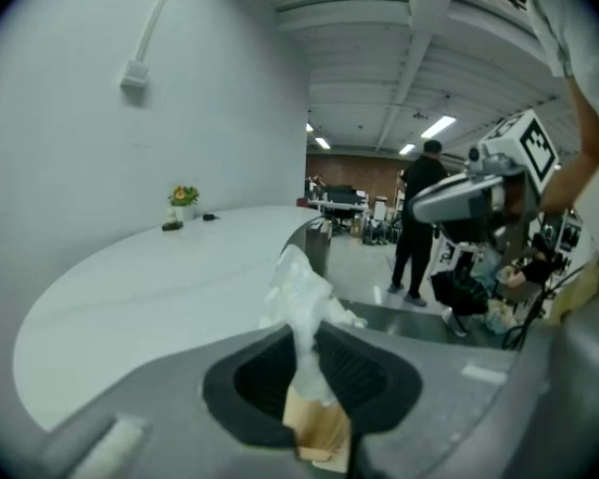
(1) If you measured straight from the spot at pixel (385, 228) to the person at (421, 229) with a ruler, what would you get?
Solution: Approximately 2.06 m.
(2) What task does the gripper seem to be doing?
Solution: Picking up or moving a crumpled white item
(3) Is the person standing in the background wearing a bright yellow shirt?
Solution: No, the clothes are dark.
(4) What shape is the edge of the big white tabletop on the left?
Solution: The edge of the white tabletop is curved and rounded.
